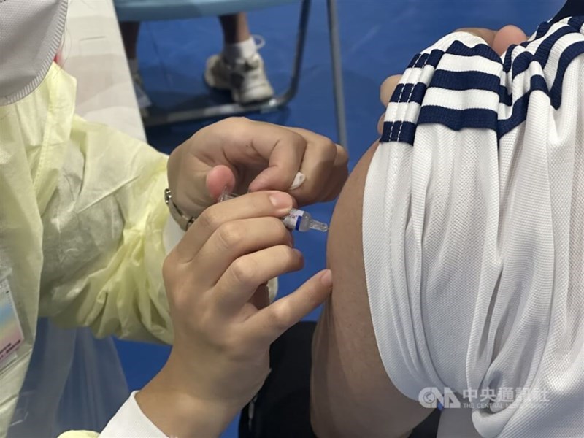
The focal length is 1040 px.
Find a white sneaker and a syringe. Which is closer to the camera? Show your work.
White sneaker: at (239, 78), depth ≈ 208.1 cm
Syringe: at (290, 218), depth ≈ 73.1 cm
Comparison: 73.1 < 208.1
Answer: syringe
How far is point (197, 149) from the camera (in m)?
0.81
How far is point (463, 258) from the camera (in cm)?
63.0
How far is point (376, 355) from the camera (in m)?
0.70
